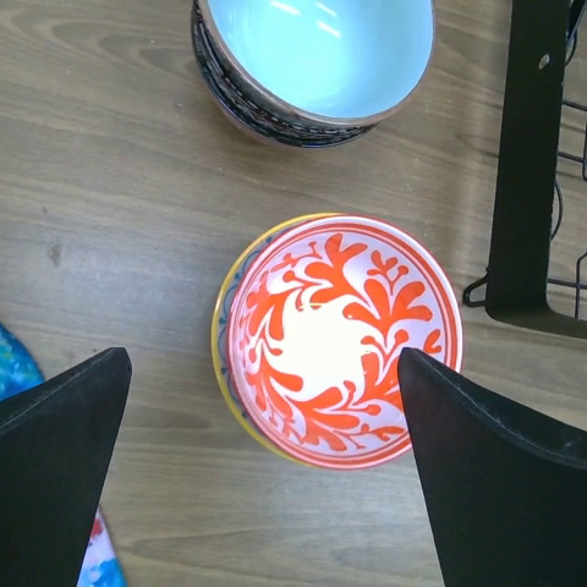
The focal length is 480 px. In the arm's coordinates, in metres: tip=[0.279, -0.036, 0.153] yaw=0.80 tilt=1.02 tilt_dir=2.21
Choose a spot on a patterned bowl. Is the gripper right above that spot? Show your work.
Patterned bowl: at (344, 290)
Where the gripper would land: (237, 359)
Gap right in the picture ~ 0.063 m
Gap up in the picture ~ 0.037 m
Picture right, in the arm's axes = (cos(yaw), sin(yaw)) = (cos(0.80), sin(0.80)) = (0.697, 0.717)
Picture up, in the arm's axes = (-sin(yaw), cos(yaw)) = (-0.717, 0.697)
Move = gap right * picture right + gap up * picture up = 0.063 * (0.697, 0.717) + 0.037 * (-0.717, 0.697) = (0.017, 0.071) m
New position = tip + move = (0.279, -0.036) + (0.017, 0.071) = (0.296, 0.035) m
Length of the move = sqrt(0.017**2 + 0.071**2) = 0.073 m
Lined up (within 0.02 m)? 0.073 >= 0.02, so no
